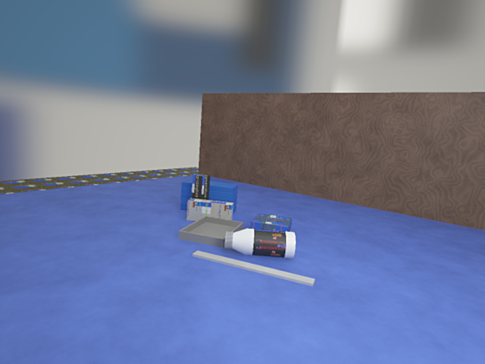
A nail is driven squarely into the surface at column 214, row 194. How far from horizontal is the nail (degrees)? 0
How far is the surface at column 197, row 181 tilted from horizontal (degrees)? 90
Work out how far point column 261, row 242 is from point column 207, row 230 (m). 0.16
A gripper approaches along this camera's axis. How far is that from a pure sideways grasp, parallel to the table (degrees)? 9
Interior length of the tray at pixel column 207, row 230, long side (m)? 0.11
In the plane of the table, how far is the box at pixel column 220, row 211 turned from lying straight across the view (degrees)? 8
